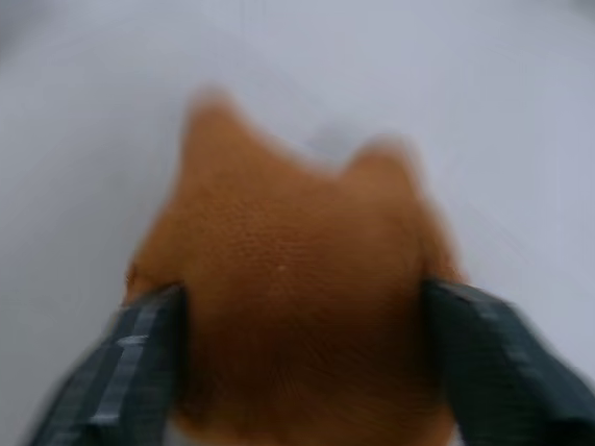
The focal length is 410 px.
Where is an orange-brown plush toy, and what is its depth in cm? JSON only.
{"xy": [301, 263], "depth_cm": 9.1}
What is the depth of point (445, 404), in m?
0.088
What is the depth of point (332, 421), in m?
0.087
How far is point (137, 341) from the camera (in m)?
0.071
